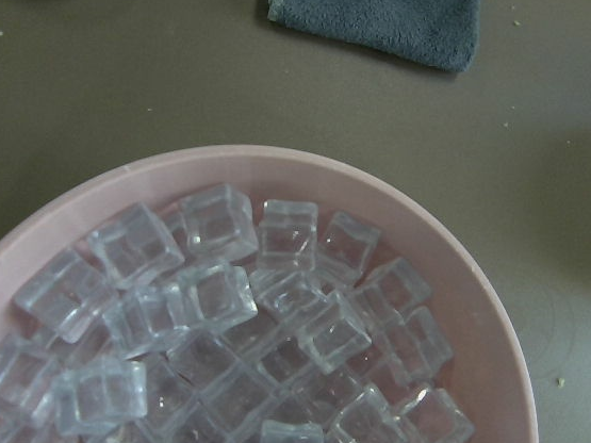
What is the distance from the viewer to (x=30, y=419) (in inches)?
6.62

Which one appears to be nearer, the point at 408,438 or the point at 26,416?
the point at 26,416

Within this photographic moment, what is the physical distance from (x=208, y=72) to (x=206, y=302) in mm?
131

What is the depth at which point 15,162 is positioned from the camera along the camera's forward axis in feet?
0.750

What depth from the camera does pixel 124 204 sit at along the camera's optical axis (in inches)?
6.64

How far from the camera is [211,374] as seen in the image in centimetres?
19.4

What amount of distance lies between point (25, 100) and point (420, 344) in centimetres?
21.1

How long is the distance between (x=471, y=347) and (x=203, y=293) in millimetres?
106

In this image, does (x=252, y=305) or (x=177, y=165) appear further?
(x=252, y=305)

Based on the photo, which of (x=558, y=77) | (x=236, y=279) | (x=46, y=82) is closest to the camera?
(x=236, y=279)

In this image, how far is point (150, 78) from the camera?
24.9 cm

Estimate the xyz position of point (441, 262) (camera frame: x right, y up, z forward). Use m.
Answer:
(0.054, -0.015, 0.183)

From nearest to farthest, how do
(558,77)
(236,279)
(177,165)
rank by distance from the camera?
(177,165), (236,279), (558,77)

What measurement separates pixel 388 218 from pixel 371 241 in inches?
0.61

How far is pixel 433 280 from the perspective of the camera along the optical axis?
194mm

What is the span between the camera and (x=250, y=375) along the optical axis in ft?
0.644

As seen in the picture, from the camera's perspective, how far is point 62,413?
0.562ft

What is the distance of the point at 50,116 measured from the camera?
235 mm

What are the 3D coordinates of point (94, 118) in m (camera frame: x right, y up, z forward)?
(-0.098, 0.050, 0.240)

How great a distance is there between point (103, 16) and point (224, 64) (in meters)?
0.063

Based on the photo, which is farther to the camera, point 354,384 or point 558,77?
point 558,77

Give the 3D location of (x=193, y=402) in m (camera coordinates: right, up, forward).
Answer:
(-0.040, -0.071, 0.192)

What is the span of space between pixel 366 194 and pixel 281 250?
40 millimetres
